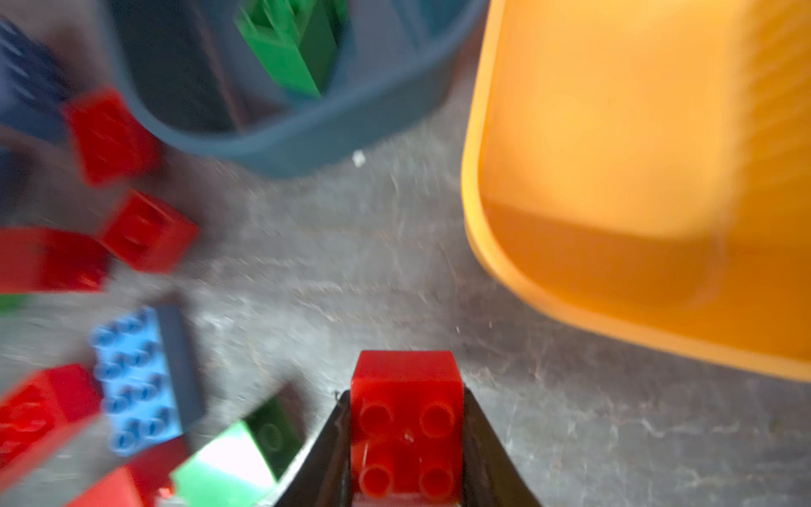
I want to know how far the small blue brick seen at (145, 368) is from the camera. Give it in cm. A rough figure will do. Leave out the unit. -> 15
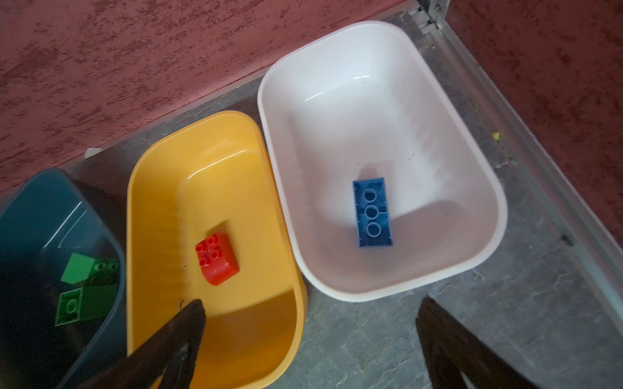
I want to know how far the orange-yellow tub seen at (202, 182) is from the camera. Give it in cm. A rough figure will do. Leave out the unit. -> 30
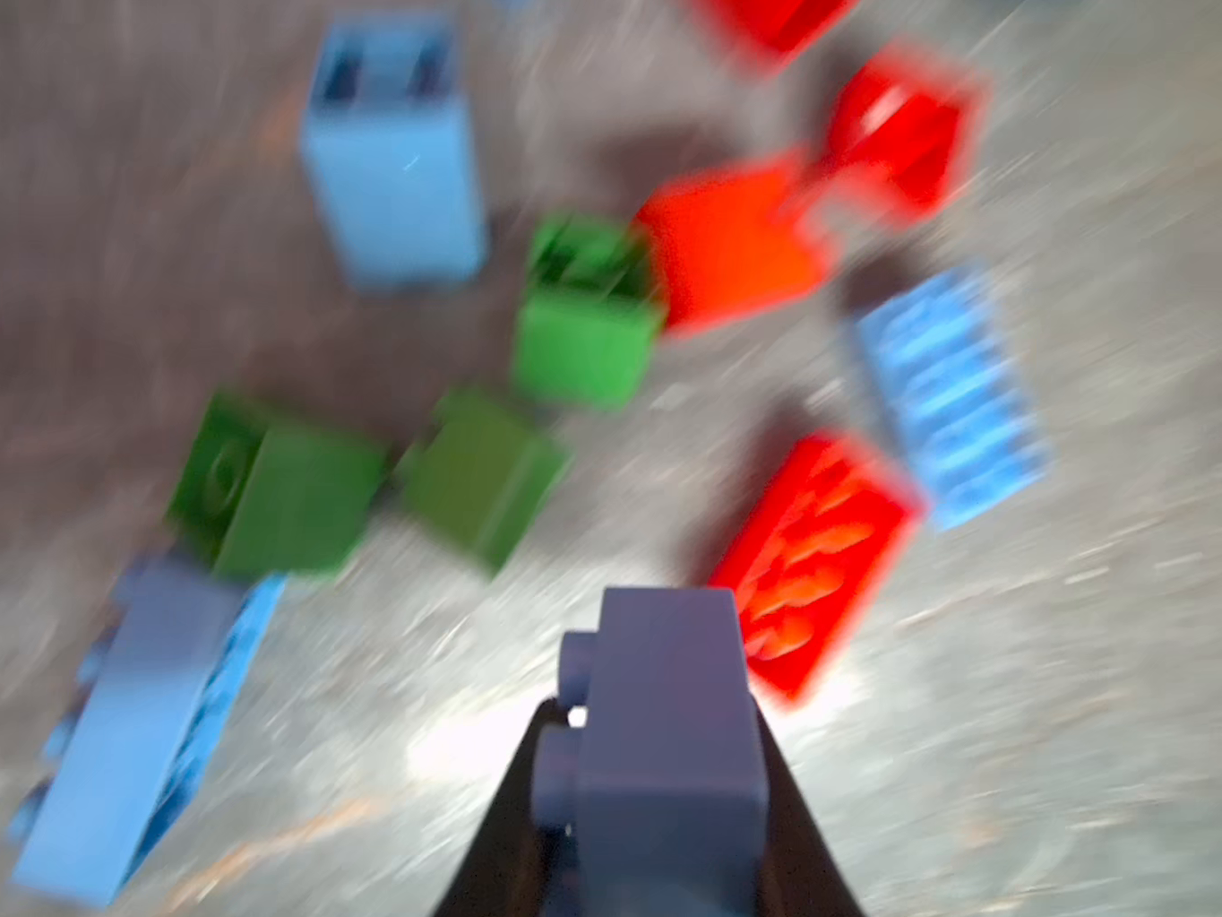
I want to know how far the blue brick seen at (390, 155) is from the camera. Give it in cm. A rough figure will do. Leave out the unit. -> 13
